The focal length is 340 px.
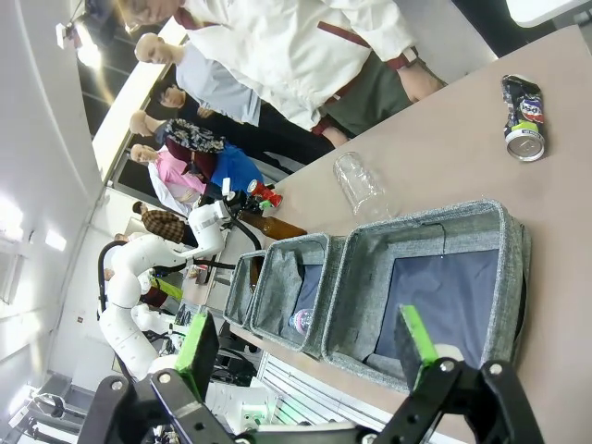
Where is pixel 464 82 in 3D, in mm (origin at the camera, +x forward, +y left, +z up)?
(536, -317, 275)

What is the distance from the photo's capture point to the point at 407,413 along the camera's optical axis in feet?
0.297

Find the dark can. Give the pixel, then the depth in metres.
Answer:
(524,116), 0.355 metres

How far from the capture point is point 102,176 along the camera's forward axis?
206.77 inches

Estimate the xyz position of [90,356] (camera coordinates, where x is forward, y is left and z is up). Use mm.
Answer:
(4469, 3363, -2080)

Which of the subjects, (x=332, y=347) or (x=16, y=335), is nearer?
(x=332, y=347)

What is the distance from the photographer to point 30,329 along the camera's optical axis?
124.85 inches

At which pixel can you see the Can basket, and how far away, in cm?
[425,220], 43.2 cm

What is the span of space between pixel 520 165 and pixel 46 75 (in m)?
3.517

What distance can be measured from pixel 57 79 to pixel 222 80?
7.739 ft

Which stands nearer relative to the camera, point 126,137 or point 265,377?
point 265,377

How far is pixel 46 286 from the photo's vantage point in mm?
3637

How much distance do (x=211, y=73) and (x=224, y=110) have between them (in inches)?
8.89

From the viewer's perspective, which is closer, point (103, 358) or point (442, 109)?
point (442, 109)

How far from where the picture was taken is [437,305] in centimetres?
43.4

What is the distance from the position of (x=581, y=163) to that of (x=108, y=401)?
0.481 metres

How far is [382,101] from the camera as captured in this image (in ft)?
2.806

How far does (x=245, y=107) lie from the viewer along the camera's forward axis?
1671 millimetres

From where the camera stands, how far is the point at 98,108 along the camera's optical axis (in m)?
4.685
